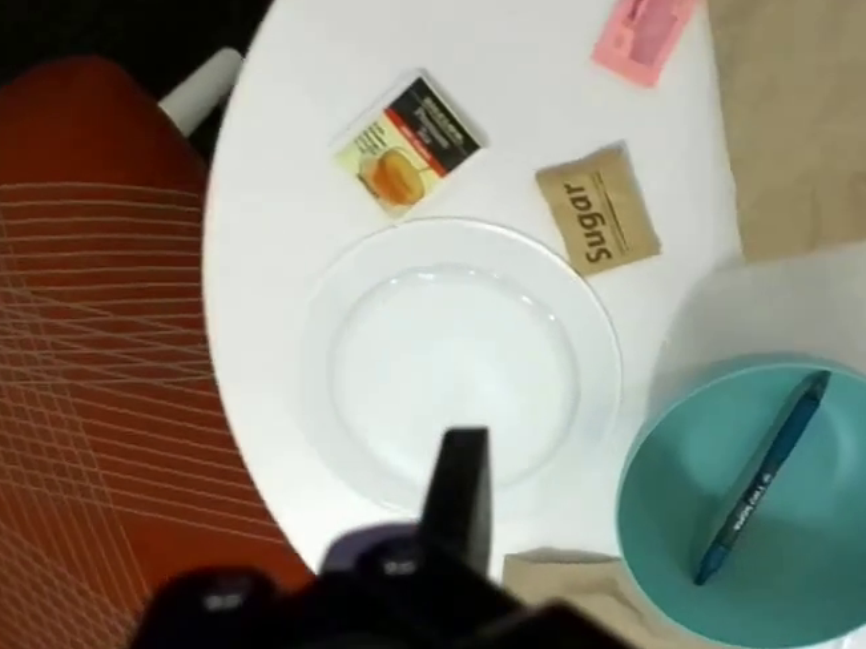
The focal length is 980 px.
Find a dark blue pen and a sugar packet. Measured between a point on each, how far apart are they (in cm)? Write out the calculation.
Dark blue pen: at (760, 476), depth ≈ 53.6 cm
Sugar packet: at (597, 212), depth ≈ 51.1 cm
Gap across the image ≈ 16.8 cm
Depth gap = 53.6 - 51.1 = 2.5 cm
Straight-line distance = √(gap across the image² + depth gap²) = √(16.8² + 2.5²) = 17.0 cm
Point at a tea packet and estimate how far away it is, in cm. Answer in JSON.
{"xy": [407, 144], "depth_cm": 50.1}
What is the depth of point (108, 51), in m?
1.217
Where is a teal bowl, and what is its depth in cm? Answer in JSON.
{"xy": [862, 537], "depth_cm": 54.3}
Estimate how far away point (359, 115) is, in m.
0.501
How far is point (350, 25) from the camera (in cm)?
48.6
